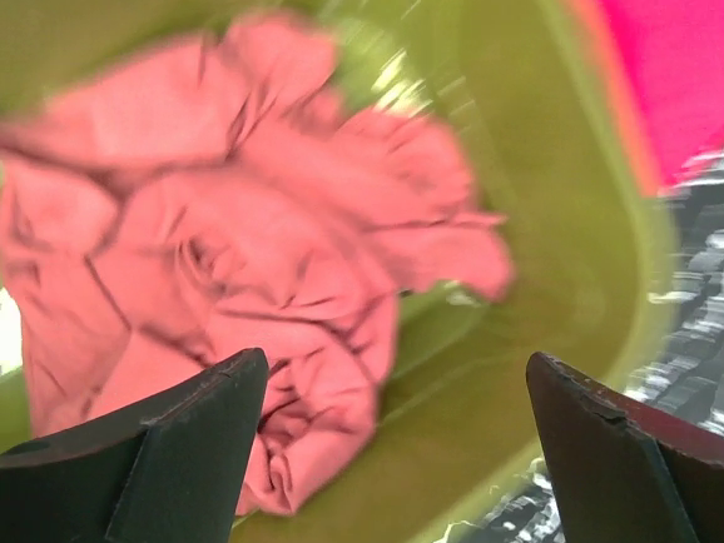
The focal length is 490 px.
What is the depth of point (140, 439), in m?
0.082
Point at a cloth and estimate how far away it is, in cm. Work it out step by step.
Location: (198, 205)
Opposite edges: (47, 102), (376, 405)
Apparent size = √((376 - 47)² + (405 - 102)²) = 447 px
Actual size ≈ 24.4 cm
Distance = focal length · actual size / apparent size = 490 · 24.4 / 447 = 26.7 cm
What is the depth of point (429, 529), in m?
0.225
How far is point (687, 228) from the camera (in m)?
0.489
